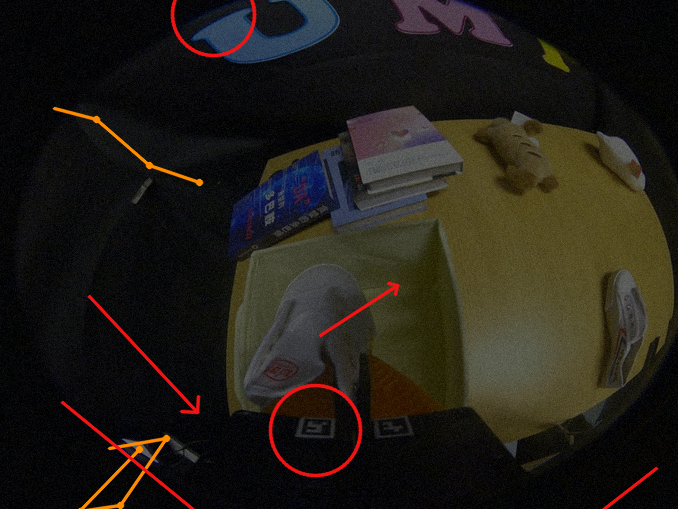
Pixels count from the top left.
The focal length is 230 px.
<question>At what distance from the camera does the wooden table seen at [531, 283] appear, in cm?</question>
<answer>roughly 25.7 centimetres</answer>
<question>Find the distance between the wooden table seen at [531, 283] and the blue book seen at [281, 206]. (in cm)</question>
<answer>roughly 45.7 centimetres</answer>
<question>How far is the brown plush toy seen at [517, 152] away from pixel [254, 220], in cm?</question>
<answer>roughly 54.1 centimetres</answer>
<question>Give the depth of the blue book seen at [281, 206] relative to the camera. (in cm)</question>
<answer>roughly 42.2 centimetres</answer>
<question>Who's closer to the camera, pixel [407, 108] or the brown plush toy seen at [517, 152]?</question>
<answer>the brown plush toy seen at [517, 152]</answer>
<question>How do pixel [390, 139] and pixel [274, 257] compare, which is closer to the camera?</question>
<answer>pixel [274, 257]</answer>
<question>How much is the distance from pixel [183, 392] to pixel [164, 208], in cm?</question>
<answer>roughly 70.0 centimetres</answer>
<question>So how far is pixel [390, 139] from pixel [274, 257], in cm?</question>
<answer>roughly 30.4 centimetres</answer>
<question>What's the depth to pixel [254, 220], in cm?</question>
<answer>roughly 45.4 centimetres</answer>
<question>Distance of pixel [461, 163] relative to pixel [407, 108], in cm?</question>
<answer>roughly 23.7 centimetres</answer>
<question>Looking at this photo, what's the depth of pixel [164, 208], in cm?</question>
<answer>roughly 62.5 centimetres</answer>
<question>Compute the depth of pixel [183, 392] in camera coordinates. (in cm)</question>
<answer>roughly 47.1 centimetres</answer>
